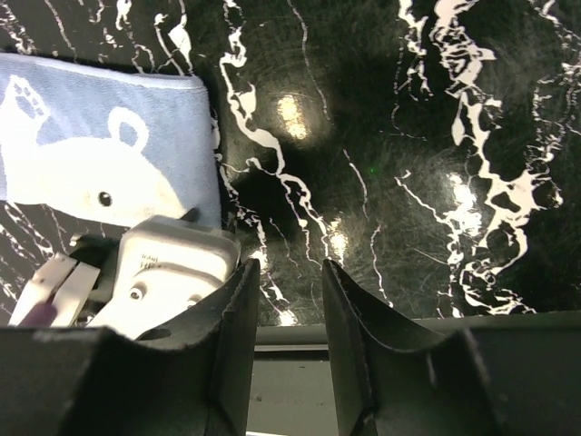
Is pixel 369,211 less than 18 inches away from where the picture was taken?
yep
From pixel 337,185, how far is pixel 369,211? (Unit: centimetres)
3.0 centimetres
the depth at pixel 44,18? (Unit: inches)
10.7 inches
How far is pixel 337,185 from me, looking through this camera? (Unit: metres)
0.254 metres
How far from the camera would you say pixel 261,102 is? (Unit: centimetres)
24.4 centimetres
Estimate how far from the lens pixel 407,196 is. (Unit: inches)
9.5 inches
